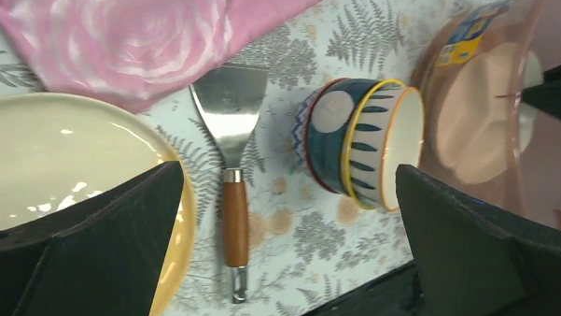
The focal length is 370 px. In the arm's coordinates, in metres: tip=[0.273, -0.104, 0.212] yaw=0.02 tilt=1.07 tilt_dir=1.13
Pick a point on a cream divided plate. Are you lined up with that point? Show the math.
Cream divided plate: at (71, 147)
Spot straight below the gripper: (146, 153)
Offset right in the image ~ -0.052 m
Offset up in the image ~ 0.005 m
Image right, in the arm's axes = (cos(yaw), sin(yaw)) = (cos(0.02), sin(0.02)) = (1.000, 0.020)
Image up, in the arm's axes = (-sin(yaw), cos(yaw)) = (-0.020, 1.000)
Move = offset right * image right + offset up * image up = -0.052 * (1.000, 0.020) + 0.005 * (-0.020, 1.000) = (-0.052, 0.004) m
New position = tip + move = (0.273, -0.104) + (-0.052, 0.004) = (0.221, -0.100) m
Distance to move = sqrt((-0.052)**2 + 0.004**2) = 0.052 m
Lined up (within 0.02 m)? 0.052 >= 0.02, so no
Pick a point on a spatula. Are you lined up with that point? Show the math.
Spatula: at (229, 94)
Spot straight below the gripper: (146, 153)
Offset right in the image ~ 0.077 m
Offset up in the image ~ 0.052 m
Image right, in the arm's axes = (cos(yaw), sin(yaw)) = (cos(0.02), sin(0.02)) = (1.000, 0.020)
Image up, in the arm's axes = (-sin(yaw), cos(yaw)) = (-0.020, 1.000)
Move = offset right * image right + offset up * image up = 0.077 * (1.000, 0.020) + 0.052 * (-0.020, 1.000) = (0.076, 0.054) m
New position = tip + move = (0.273, -0.104) + (0.076, 0.054) = (0.349, -0.050) m
Distance to move = sqrt(0.076**2 + 0.054**2) = 0.093 m
Lined up (within 0.02 m)? 0.093 >= 0.02, so no
